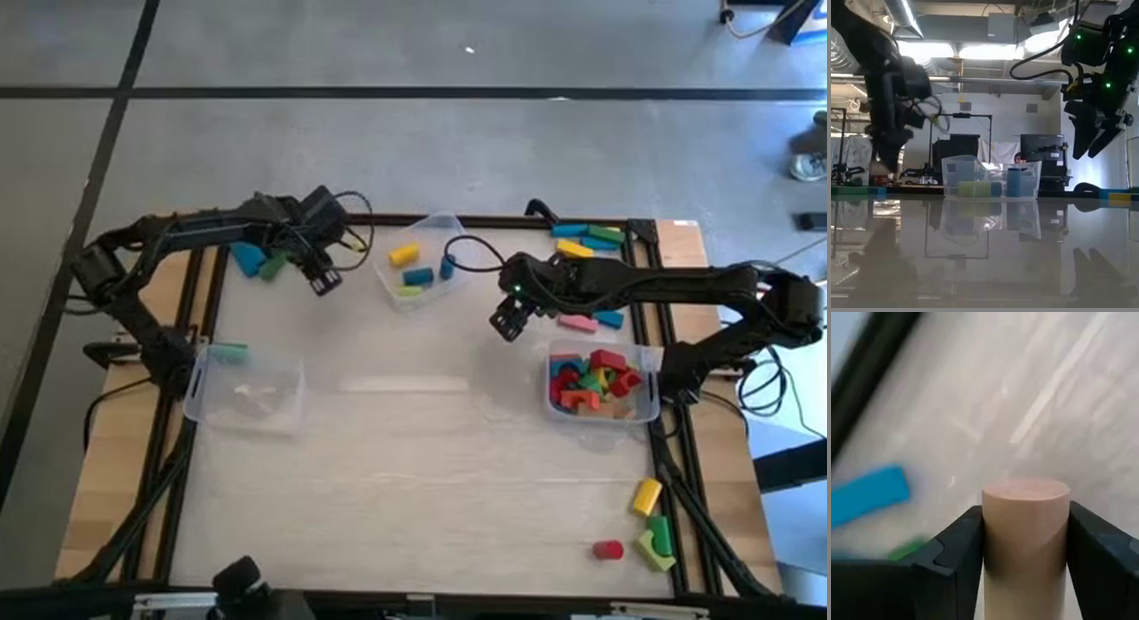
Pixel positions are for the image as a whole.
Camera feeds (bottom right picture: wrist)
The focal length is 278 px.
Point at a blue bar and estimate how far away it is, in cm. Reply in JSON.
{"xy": [853, 498], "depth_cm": 17.5}
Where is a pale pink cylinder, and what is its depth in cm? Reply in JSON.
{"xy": [1026, 525], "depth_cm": 8.5}
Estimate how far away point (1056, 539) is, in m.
0.09
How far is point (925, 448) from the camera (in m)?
0.18
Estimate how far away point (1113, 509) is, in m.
0.15
